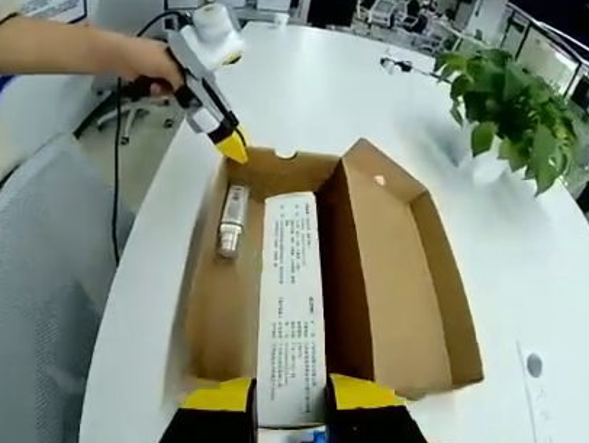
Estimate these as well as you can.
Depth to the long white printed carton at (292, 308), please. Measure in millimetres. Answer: 131mm
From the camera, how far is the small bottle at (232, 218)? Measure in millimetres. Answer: 377mm
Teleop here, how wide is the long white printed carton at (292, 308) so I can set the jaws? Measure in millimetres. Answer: 27mm
